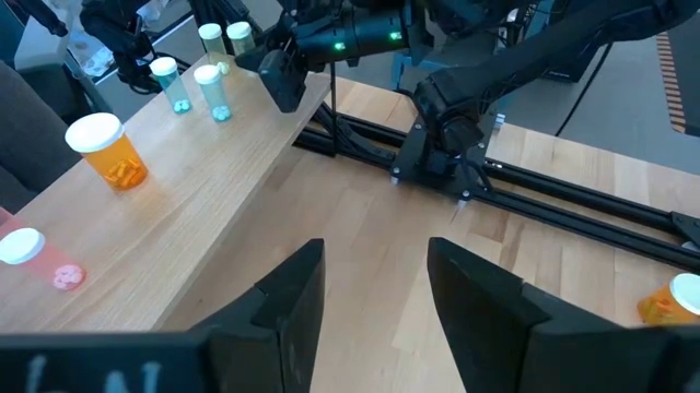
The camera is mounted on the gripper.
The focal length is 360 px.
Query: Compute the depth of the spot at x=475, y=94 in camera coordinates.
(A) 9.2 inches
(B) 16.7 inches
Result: B
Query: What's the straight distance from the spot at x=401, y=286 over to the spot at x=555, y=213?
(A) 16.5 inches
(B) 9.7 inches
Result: B
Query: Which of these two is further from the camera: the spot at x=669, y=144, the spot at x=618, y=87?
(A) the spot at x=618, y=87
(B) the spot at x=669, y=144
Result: A
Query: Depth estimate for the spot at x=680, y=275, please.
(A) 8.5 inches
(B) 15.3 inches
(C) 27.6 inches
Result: B
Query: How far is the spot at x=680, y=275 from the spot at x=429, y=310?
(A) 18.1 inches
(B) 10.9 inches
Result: B
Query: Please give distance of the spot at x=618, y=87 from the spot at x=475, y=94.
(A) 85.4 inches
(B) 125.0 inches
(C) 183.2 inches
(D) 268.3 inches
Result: A
